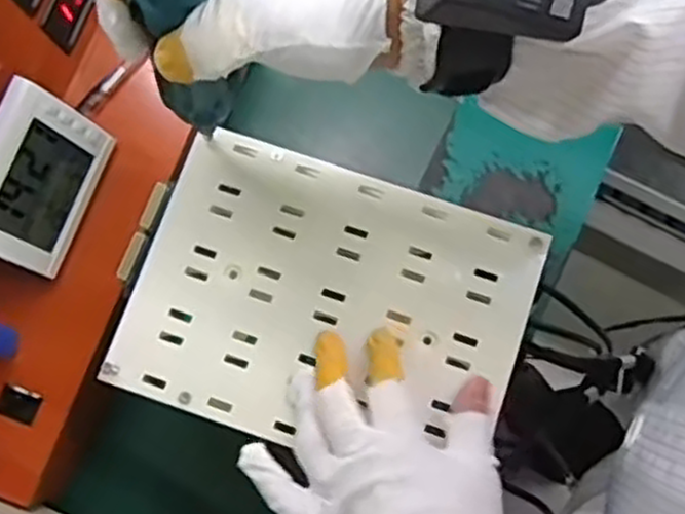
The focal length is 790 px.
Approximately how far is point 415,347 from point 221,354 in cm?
11.9

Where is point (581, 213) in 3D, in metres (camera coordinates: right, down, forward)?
(0.202, -0.037, 0.669)

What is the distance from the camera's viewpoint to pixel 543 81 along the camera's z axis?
1.186 feet

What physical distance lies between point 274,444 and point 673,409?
0.727ft

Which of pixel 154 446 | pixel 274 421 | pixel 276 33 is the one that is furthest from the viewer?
pixel 154 446

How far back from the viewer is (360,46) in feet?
1.11

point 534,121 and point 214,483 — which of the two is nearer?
point 534,121

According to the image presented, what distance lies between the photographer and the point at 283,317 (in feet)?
1.61

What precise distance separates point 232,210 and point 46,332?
17.0 cm

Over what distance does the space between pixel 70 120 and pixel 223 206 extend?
132 millimetres

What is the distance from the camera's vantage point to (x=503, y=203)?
0.68 metres

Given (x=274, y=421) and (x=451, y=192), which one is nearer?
(x=274, y=421)

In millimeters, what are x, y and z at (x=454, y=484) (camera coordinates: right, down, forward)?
(58, 119, 414)

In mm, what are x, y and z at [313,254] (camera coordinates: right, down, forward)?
(-18, -2, 498)

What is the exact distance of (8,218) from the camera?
20.71 inches

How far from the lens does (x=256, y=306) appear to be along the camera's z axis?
1.612ft

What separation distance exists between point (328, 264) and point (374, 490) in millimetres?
144

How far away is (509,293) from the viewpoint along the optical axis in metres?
0.49

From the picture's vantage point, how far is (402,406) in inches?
17.09

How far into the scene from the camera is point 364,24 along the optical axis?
33.7 cm

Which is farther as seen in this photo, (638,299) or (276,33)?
(638,299)

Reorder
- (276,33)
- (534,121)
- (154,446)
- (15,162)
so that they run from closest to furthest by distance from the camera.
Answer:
(276,33), (534,121), (15,162), (154,446)
